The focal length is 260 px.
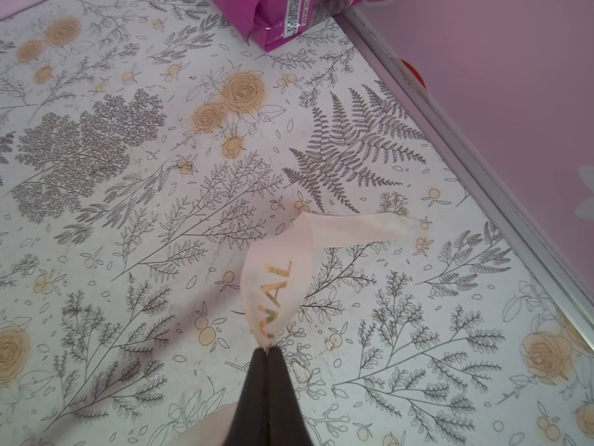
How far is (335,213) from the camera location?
215 mm

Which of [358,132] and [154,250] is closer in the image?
[154,250]

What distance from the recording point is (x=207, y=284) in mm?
195

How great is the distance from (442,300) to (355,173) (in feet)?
0.36

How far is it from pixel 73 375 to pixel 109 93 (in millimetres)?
236

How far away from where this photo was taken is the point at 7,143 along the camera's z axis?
0.710 ft

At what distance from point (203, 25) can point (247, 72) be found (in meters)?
0.08

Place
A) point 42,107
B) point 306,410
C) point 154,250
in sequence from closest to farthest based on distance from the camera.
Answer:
point 306,410
point 154,250
point 42,107

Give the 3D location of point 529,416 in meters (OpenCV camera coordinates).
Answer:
(0.148, 0.116, 0.186)

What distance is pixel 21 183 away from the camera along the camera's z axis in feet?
0.68

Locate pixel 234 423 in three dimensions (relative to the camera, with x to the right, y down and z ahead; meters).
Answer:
(-0.016, 0.046, 0.062)

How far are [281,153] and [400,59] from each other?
16.8 cm

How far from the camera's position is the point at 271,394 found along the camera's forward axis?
0.233 ft

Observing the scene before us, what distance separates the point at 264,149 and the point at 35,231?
20.9 centimetres

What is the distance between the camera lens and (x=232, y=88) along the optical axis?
0.792 feet

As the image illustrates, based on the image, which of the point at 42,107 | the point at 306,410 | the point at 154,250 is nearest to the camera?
the point at 306,410

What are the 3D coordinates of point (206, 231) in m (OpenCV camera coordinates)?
(-0.075, 0.006, 0.205)

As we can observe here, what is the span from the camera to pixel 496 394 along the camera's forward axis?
188 millimetres

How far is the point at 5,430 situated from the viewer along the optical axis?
0.16 m

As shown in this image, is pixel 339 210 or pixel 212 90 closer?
pixel 339 210

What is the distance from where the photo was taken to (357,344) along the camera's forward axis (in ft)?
0.62

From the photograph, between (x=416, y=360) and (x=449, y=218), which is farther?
(x=449, y=218)

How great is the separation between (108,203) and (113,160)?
3.9 centimetres
